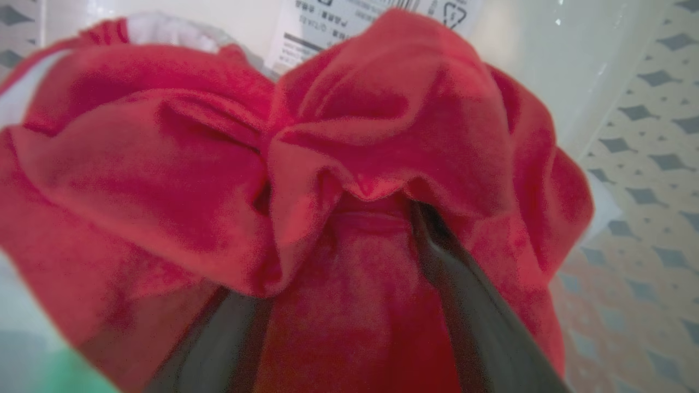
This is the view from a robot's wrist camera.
1. I need to know: is the spot at pixel (646,296) nearer the camera than the spot at pixel (609,299) is?
(1) Yes (2) No
1
2. Estimate, in the real 3D scene, the distance from the spot at pixel (609,299) to the spot at pixel (646,296).
(1) 9 mm (2) 64 mm (3) 18 mm (4) 33 mm
4
